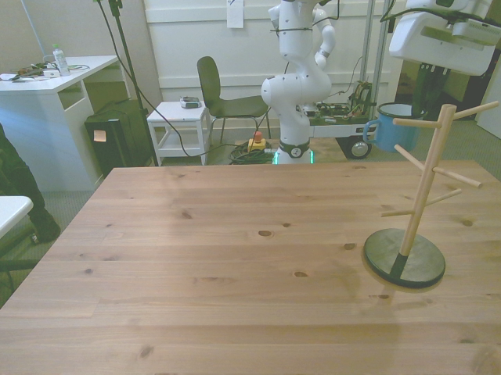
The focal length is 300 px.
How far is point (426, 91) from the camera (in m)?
0.571
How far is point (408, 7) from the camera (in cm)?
53.4
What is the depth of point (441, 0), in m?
0.487
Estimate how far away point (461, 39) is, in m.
0.538
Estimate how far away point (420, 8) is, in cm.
51.0
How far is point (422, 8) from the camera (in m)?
0.510
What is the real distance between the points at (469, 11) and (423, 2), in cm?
7.5
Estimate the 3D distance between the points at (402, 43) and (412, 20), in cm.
3.6
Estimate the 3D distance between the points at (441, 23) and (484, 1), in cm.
6.5
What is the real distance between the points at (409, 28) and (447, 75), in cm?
13.0
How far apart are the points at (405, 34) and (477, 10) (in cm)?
11.2
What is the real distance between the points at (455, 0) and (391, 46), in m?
0.108
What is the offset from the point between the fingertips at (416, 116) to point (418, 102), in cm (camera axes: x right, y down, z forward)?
-0.7, -2.3, -1.8
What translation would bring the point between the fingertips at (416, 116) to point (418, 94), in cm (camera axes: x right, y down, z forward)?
-0.8, -3.9, -1.9
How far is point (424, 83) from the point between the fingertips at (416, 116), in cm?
6.6
